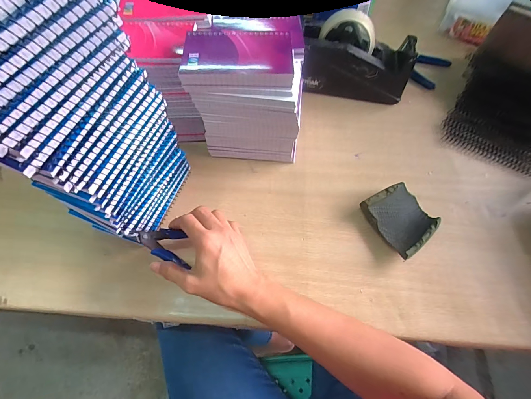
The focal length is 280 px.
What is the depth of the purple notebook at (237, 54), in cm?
32.8
